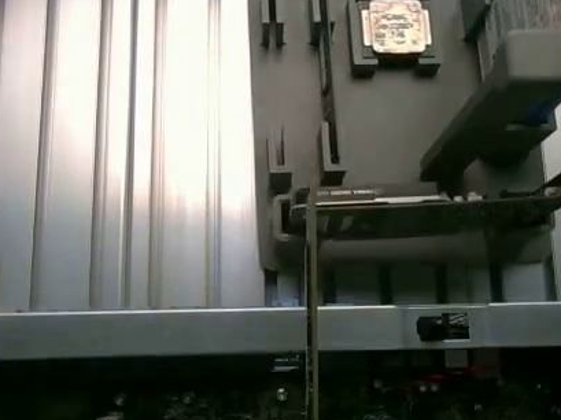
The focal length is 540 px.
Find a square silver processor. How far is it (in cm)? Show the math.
Position in the image: (395, 24)
Opposite edges: (364, 26), (430, 26)
Size in the image = 430 − 364 = 66 px
Real size ≈ 4.8 cm
Depth = focal length × real size / size in the image = 540 × 4.8 / 66 = 39.3 cm
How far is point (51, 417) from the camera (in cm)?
26.9
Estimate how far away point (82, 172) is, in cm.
37.6
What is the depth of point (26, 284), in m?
0.361
